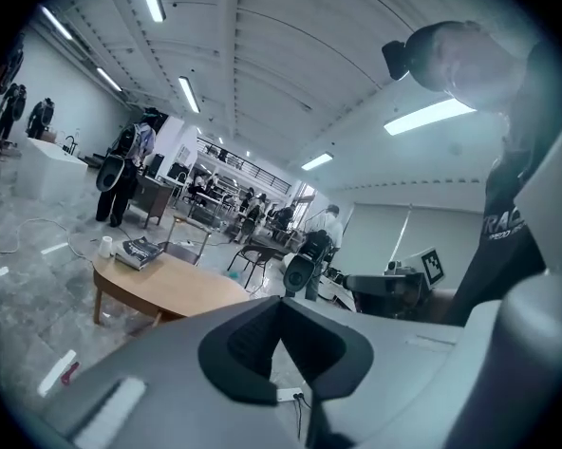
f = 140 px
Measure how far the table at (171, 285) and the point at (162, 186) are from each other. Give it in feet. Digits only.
6.4
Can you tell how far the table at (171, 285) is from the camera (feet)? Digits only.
2.1
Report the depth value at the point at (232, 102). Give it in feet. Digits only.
7.7
